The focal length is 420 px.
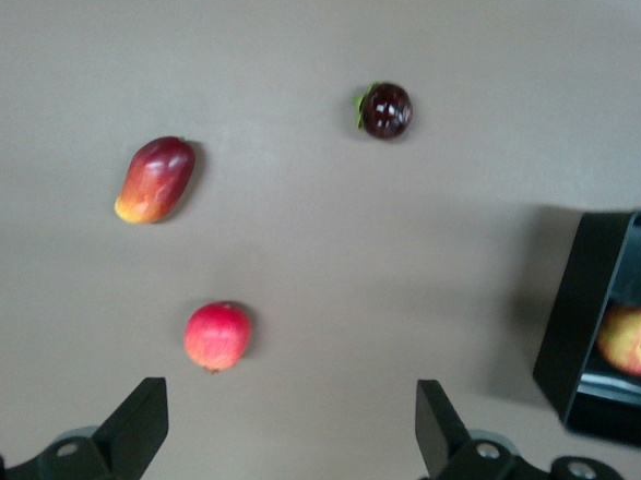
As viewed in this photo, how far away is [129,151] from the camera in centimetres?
53.2

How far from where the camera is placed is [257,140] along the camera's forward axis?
1.699 ft

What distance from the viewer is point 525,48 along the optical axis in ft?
1.573

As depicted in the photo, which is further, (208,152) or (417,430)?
(208,152)

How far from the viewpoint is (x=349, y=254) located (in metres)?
0.528

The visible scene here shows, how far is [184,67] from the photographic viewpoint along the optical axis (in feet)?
1.680

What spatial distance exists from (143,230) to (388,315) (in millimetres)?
333

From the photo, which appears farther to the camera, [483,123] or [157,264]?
[157,264]

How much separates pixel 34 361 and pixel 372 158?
54.2cm

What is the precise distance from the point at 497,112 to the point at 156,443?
19.19 inches

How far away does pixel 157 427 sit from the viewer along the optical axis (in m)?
0.143

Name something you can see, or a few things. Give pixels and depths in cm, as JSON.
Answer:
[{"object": "red-yellow mango-like fruit", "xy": [154, 180], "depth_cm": 47.9}, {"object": "red pomegranate", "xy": [216, 336], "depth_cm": 49.0}, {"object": "apple", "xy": [632, 340], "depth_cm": 45.3}, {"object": "dark purple fruit", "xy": [387, 111], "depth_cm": 45.3}]

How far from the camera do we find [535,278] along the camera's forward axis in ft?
1.695

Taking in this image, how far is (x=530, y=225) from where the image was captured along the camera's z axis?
0.508 m

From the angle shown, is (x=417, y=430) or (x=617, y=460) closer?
(x=417, y=430)

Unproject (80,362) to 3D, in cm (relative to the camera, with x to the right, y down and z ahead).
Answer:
(-33.4, 17.1, 58.1)

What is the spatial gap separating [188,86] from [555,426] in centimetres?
63.4

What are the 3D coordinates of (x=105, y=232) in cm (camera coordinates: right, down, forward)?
(-28.2, -0.9, 55.1)
